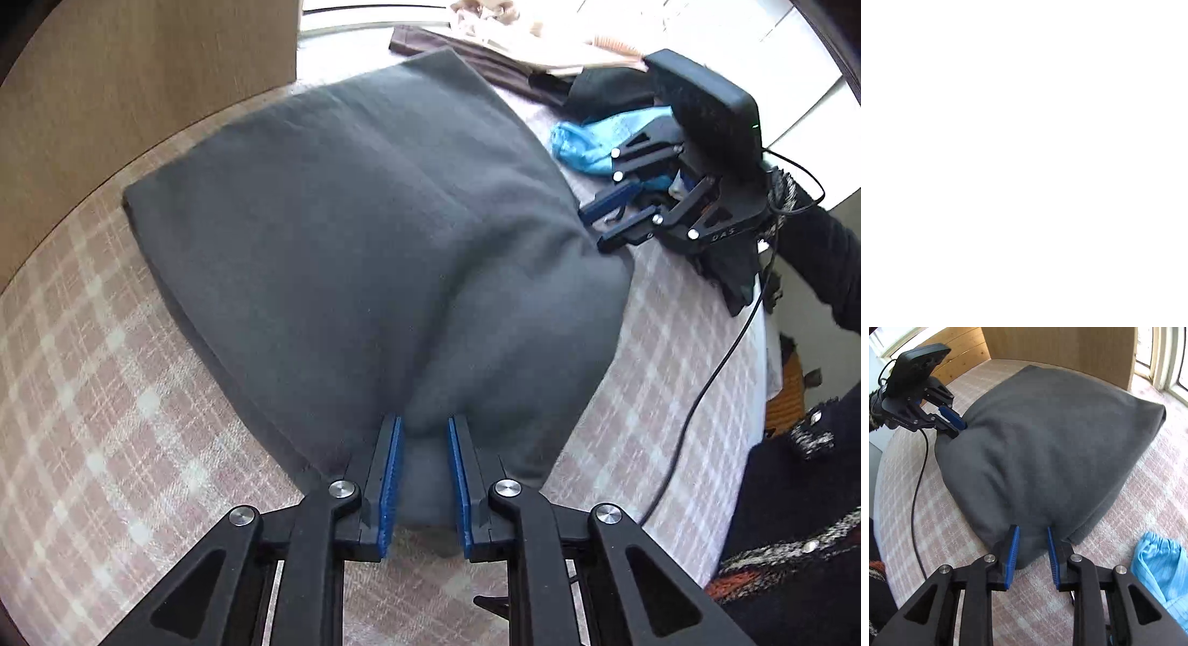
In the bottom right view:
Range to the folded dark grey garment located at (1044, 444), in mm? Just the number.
141
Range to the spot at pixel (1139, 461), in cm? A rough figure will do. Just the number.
12
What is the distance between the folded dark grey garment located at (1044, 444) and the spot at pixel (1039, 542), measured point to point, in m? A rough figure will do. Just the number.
0.09
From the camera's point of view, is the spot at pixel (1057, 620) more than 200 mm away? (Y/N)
N
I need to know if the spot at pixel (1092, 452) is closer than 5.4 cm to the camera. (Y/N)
N
